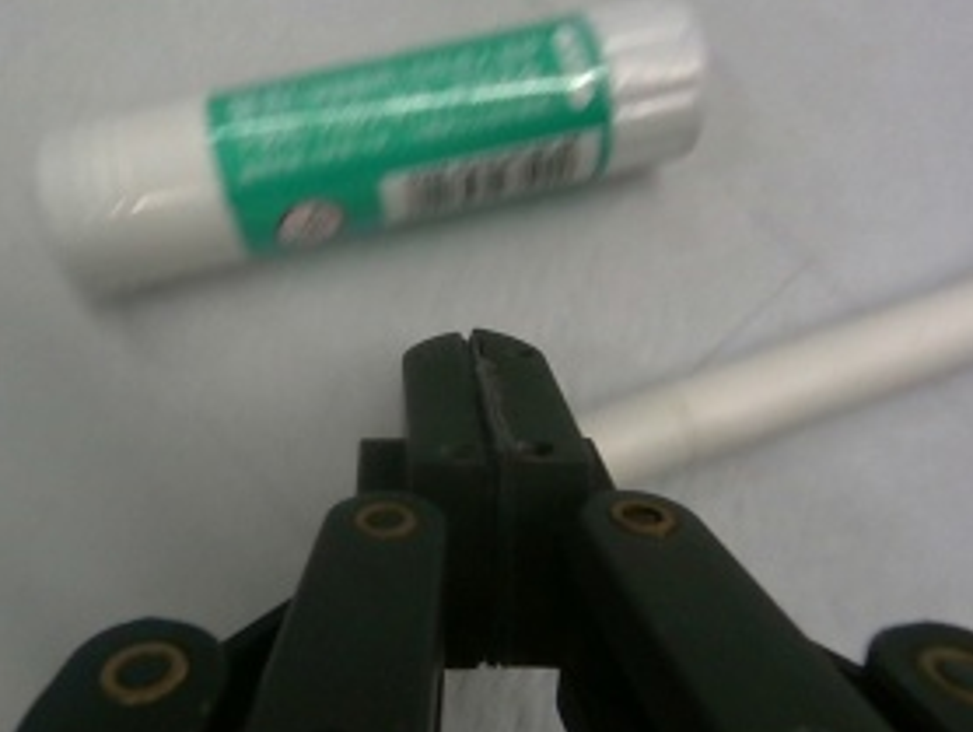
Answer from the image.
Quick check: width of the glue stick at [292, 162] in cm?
2.4 centimetres
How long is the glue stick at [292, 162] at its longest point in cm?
9.6 centimetres
